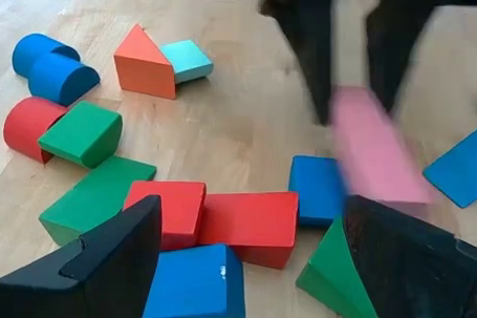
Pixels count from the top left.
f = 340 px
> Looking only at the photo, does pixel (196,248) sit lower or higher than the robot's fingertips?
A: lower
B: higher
A
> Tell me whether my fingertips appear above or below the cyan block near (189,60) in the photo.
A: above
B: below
B
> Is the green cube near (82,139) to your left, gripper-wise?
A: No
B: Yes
B
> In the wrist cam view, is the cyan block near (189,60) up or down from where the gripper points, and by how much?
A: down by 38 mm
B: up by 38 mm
B
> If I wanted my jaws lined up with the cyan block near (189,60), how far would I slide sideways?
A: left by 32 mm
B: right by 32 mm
A
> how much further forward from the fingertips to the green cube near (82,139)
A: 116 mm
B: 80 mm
B
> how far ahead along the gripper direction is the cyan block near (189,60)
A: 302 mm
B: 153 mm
B
